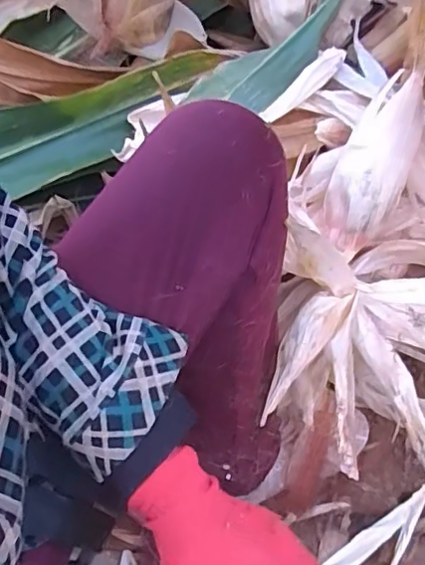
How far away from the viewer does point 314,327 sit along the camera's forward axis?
0.571 m

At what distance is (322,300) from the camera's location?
0.596 m

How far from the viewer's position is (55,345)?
377mm

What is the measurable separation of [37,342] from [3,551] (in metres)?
0.144

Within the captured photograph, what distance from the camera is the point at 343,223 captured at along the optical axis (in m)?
0.656

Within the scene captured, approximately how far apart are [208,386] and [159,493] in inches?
6.74

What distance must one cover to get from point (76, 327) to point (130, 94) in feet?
1.332

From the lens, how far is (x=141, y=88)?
698 mm

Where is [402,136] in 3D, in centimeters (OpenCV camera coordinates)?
(19.6, -14.8, 63.3)

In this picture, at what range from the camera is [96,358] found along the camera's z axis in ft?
1.254

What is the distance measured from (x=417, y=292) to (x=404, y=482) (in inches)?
10.79

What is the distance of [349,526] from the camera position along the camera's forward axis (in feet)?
2.093

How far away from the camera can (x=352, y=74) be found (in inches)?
29.77

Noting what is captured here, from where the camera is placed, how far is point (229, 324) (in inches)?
19.30

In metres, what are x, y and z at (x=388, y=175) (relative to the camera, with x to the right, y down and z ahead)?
(0.184, -0.109, 0.638)

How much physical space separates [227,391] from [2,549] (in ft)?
0.954

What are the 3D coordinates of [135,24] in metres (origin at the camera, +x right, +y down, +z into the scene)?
(-0.090, -0.286, 0.664)
